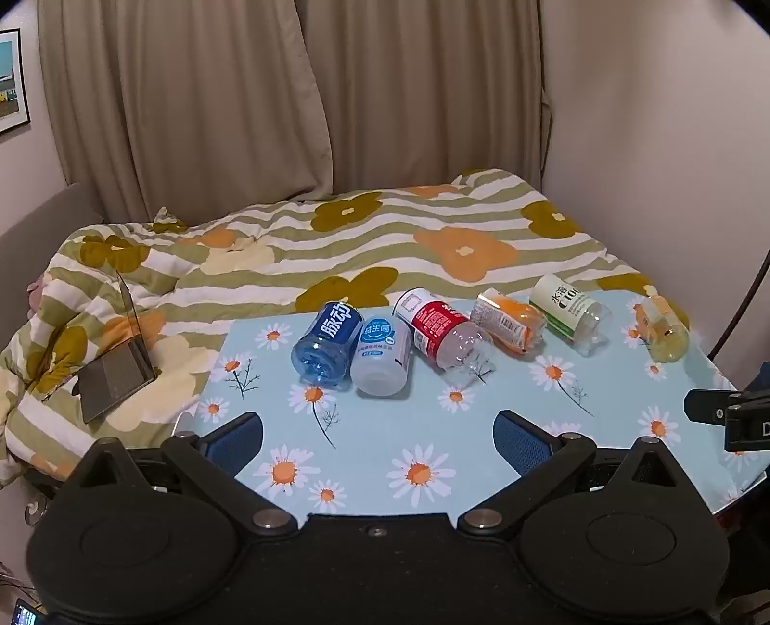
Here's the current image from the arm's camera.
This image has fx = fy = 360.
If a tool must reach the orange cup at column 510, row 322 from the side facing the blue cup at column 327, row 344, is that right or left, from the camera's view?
left

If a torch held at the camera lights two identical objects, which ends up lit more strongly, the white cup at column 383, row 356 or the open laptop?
the white cup

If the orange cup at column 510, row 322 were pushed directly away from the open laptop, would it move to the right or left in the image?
right

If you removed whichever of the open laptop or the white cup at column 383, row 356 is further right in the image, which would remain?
the open laptop

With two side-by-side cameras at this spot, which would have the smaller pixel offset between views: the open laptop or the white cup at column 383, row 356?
the open laptop

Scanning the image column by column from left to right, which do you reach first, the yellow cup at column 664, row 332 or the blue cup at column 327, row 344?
the blue cup

